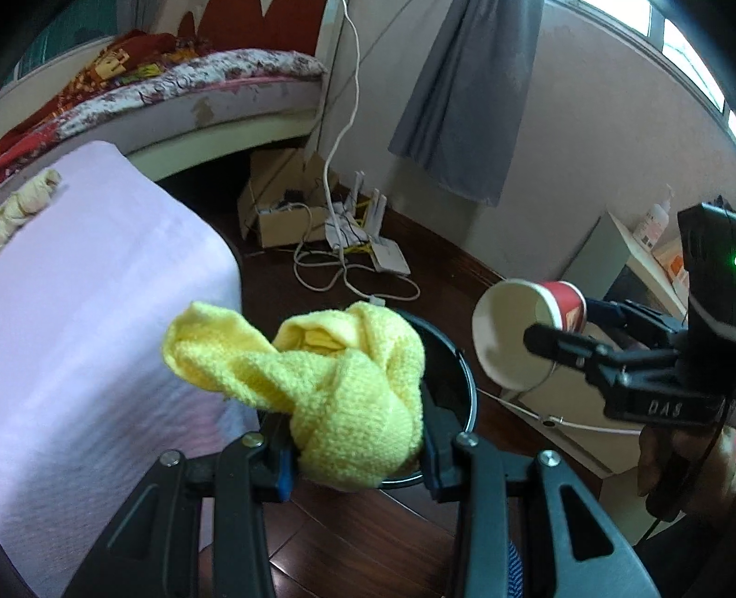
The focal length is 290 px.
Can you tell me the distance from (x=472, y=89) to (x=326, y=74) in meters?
0.531

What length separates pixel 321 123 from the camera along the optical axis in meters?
0.873

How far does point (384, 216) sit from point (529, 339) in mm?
880

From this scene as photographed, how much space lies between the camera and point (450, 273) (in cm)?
89.6

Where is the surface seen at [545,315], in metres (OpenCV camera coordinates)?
(0.102, 0.008, 0.139)

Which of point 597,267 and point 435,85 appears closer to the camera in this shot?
point 435,85

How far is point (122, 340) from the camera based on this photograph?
0.093 m

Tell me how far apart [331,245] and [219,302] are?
717 mm

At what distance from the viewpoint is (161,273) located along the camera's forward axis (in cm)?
11.3

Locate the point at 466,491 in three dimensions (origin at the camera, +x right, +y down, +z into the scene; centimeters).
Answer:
(2.5, 4.8, 5.6)

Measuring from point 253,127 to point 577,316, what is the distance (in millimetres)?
857

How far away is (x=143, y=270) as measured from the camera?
0.111m

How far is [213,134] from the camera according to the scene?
566 millimetres

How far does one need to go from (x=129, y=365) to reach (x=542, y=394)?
2.150 feet

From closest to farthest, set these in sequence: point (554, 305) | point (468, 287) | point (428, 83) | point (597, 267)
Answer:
point (554, 305), point (428, 83), point (597, 267), point (468, 287)

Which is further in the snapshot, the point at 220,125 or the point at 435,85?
the point at 220,125

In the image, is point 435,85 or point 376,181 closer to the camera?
point 435,85

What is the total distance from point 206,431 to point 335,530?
0.370 metres

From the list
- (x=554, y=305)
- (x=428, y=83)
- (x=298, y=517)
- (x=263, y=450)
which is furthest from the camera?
(x=428, y=83)

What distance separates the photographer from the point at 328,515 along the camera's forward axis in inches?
15.13

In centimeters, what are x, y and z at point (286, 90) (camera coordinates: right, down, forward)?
(-23.5, -62.4, 64.9)

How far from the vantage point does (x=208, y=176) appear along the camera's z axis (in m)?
0.799

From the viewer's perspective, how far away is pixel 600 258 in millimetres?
539
